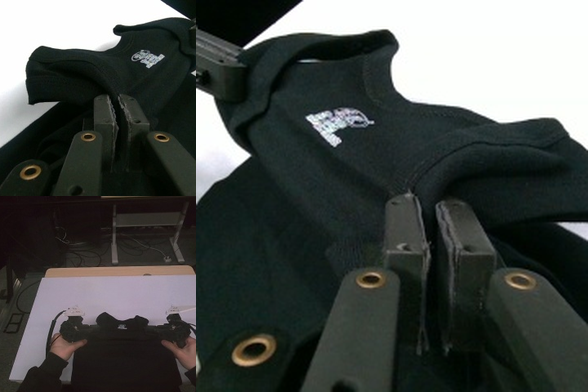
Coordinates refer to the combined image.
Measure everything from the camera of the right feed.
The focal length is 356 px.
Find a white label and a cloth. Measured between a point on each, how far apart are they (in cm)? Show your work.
White label: pixel (342, 125), depth ≈ 16.1 cm
Cloth: pixel (468, 164), depth ≈ 10.3 cm
Difference across the image ≈ 5.0 cm
Depth difference = 16.1 − 10.3 = 5.8 cm
Distance = √(difference across the image² + depth difference²) = √(5.0² + 5.8²) = 7.7 cm
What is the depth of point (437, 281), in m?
0.088
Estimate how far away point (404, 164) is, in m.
0.121
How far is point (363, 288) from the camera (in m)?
0.065
